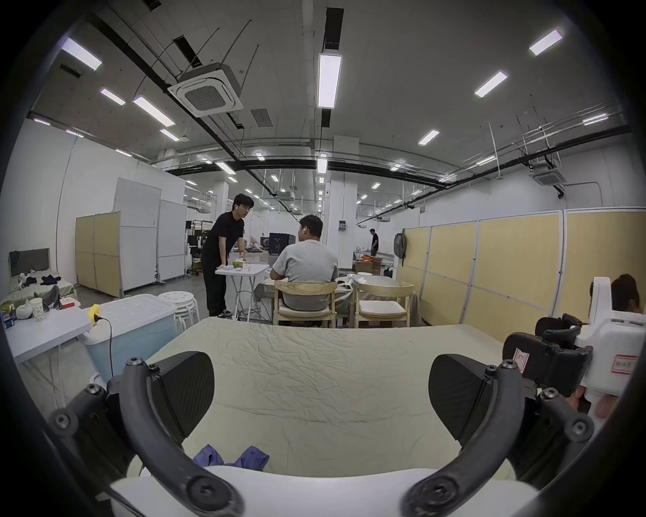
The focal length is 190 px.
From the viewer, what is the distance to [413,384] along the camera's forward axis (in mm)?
642

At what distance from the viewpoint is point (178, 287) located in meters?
3.07

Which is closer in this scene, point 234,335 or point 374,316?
point 234,335

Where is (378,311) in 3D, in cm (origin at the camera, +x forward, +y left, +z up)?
(162.4, -49.6, -46.3)

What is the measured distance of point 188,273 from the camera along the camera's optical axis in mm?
3985

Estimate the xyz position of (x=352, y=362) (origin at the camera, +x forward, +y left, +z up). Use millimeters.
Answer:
(828, -139, -491)

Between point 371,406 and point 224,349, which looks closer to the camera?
point 371,406

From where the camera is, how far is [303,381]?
0.67m

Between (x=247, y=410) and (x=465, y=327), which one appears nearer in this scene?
(x=247, y=410)

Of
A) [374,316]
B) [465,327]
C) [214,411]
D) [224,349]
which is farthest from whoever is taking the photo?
[374,316]

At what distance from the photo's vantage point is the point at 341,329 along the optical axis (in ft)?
3.90

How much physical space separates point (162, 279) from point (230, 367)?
3.58 m

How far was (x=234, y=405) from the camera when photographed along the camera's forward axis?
1.584 feet

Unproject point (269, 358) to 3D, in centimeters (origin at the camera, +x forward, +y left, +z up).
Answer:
(81.0, 25.3, -46.8)

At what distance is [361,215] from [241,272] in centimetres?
531.8

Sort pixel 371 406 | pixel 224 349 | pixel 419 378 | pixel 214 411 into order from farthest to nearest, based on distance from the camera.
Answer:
1. pixel 224 349
2. pixel 419 378
3. pixel 371 406
4. pixel 214 411

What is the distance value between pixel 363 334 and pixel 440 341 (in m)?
0.51

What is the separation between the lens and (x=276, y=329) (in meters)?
1.12

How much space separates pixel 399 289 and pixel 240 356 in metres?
1.28

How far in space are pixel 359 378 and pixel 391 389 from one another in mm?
142

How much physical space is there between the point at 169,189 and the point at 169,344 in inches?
144.93

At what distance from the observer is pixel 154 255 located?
8.951 ft

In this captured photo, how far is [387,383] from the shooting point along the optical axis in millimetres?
662
